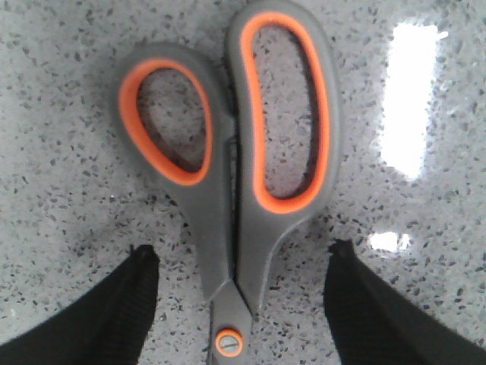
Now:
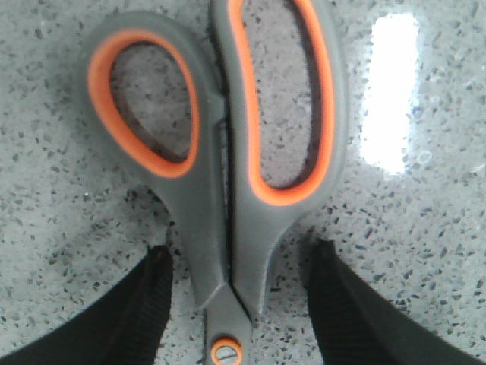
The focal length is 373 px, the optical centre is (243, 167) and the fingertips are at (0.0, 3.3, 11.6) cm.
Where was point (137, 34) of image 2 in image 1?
[162, 61]
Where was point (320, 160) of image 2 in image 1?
[316, 175]
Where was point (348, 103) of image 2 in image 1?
[343, 126]
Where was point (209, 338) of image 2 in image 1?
[215, 328]
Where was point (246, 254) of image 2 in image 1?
[249, 255]
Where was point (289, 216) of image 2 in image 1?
[288, 223]
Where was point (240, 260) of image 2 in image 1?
[243, 260]
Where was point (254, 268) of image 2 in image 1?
[256, 267]
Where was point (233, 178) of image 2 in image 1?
[240, 187]
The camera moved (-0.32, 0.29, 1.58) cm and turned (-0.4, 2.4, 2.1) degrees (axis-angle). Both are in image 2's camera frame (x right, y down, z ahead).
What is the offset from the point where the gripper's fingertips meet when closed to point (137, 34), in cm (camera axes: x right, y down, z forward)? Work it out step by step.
Same point in image 1: (162, 61)
Lens distortion: small
Without the rotation = (162, 61) rotated by (0.4, -2.4, -2.1) degrees = (141, 60)
Shift in y = 60 - 34 = 26 px
Pixels from centre = 60 - 167 = -107 px
Depth = (focal length * move down - pixels from centre * move ahead) / shift = (373 * 0.29 - (-107) * 1.58) / 26 = (108.17 - (-169.06)) / 26 = 277.23 / 26 = 10.7 cm
Right of the camera = (x - centre x) * depth / focal length = (137 - 243) * 10.7 / 373 = -3.0 cm
Down from the camera = (y - centre y) * depth / focal length = (34 - 167) * 10.7 / 373 = -3.8 cm
Offset = (right, down, depth) - fingertips = (-3.0, -3.8, 10.7) - (0.0, 3.3, 11.6) = (-3.0, -7.1, -0.9) cm
Between the fingers? no
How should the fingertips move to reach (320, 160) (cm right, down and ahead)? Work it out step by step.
Same point in image 1: (316, 175)
Lens distortion: small
Without the rotation = (316, 175) rotated by (0.4, -2.4, -2.1) degrees = (300, 170)
Shift in x = 300 - 320 = -20 px
Pixels from centre = 300 - 243 = 57 px
Depth = (focal length * move right - pixels from centre * move ahead) / shift = (373 * (-0.32) - 57 * 1.58) / (-20) = (-119.36 - 90.06) / (-20) = -209.42 / (-20) = 10.5 cm
Right of the camera = (x - centre x) * depth / focal length = (320 - 243) * 10.5 / 373 = 2.2 cm
Down from the camera = (y - centre y) * depth / focal length = (160 - 167) * 10.5 / 373 = -0.2 cm
Offset = (right, down, depth) - fingertips = (2.2, -0.2, 10.5) - (0.0, 3.3, 11.6) = (2.2, -3.5, -1.1) cm
Between the fingers? no
